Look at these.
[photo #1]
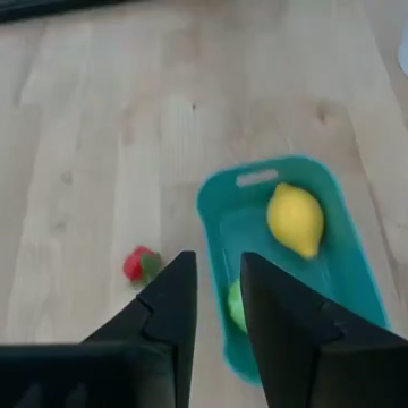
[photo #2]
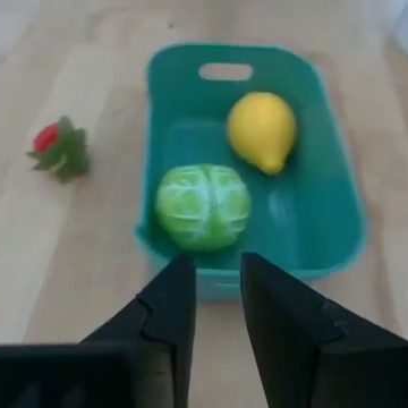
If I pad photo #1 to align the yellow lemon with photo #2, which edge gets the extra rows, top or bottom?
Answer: bottom
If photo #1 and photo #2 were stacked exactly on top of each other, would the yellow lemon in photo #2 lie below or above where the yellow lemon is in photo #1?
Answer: above
